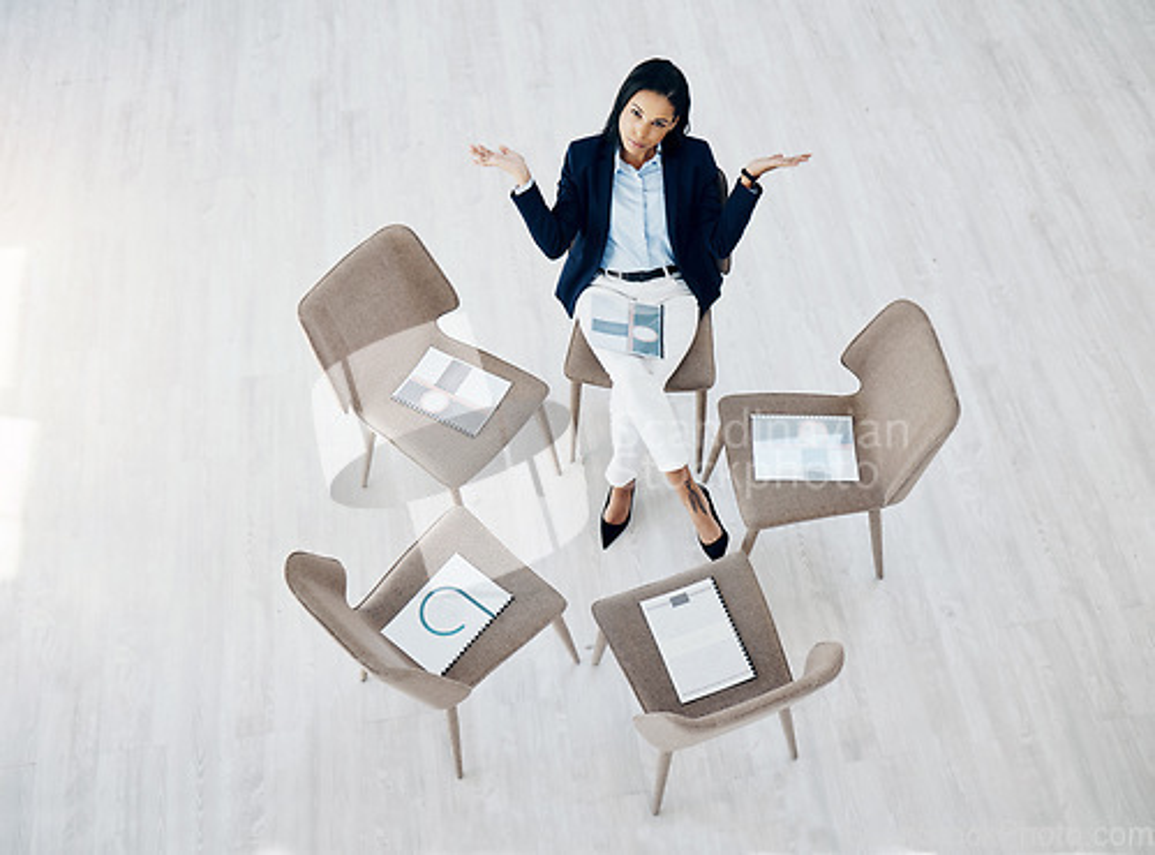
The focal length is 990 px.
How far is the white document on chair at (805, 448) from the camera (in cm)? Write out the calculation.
Edges: (751, 447), (855, 447)
Real size ≈ 32.3 cm
Size in the image = 855 − 751 = 104 px
Distance from the camera = focal length × real size / size in the image = 990 × 32.3 / 104 = 307.5 cm
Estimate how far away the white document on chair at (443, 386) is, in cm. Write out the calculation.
Edges: (409, 372), (495, 412)
Real size ≈ 29.9 cm
Size in the image = √((495 − 409)² + (412 − 372)²) = 95 px
Distance from the camera = focal length × real size / size in the image = 990 × 29.9 / 95 = 311.6 cm
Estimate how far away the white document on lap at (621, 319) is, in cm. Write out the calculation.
Edges: (589, 323), (663, 323)
Real size ≈ 23.6 cm
Size in the image = 663 − 589 = 74 px
Distance from the camera = focal length × real size / size in the image = 990 × 23.6 / 74 = 315.7 cm
